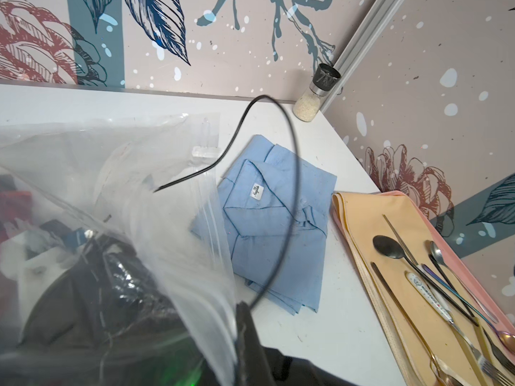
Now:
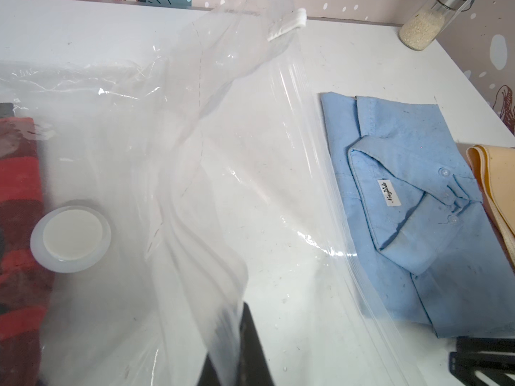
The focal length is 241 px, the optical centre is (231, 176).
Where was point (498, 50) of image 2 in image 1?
[361, 123]
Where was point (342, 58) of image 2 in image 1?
[245, 129]
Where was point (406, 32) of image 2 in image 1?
[296, 109]
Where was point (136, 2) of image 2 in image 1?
[75, 85]
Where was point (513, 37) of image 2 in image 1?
[368, 114]
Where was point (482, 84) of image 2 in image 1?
[355, 147]
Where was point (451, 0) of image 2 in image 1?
[319, 90]
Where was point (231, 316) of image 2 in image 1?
on the gripper
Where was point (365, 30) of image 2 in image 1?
[267, 106]
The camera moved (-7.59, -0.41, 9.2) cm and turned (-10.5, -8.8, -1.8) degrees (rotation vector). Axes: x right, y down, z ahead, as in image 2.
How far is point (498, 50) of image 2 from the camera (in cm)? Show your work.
Match in image 1: (361, 123)
Lens distortion: small, but non-square pixels can throw off triangulation
Depth by eye ≈ 49.0 cm
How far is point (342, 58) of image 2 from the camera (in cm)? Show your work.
Match in image 1: (245, 129)
Lens distortion: small, but non-square pixels can throw off triangulation
Depth by eye ≈ 42.2 cm
